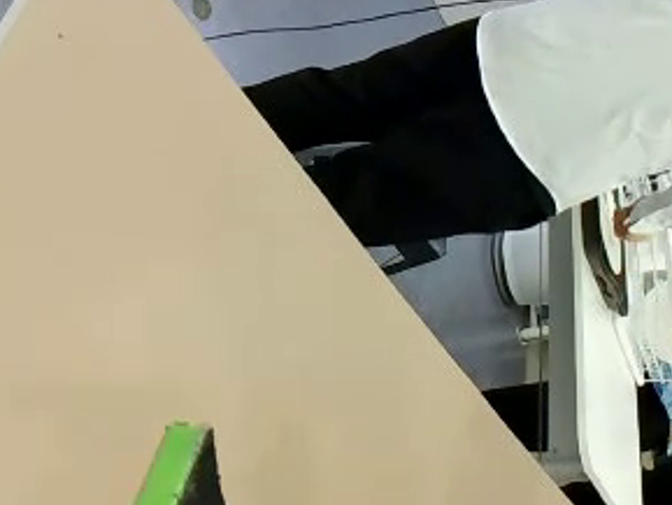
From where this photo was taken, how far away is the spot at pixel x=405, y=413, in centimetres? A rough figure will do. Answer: approx. 65 centimetres
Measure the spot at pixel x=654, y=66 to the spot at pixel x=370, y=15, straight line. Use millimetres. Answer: approx. 1935 millimetres
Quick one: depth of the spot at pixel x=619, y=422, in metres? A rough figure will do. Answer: approx. 1.62 metres
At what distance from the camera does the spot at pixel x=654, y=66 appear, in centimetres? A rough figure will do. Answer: approx. 113 centimetres
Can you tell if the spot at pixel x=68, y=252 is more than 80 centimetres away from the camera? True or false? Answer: false
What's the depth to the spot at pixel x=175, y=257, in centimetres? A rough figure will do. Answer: approx. 43 centimetres
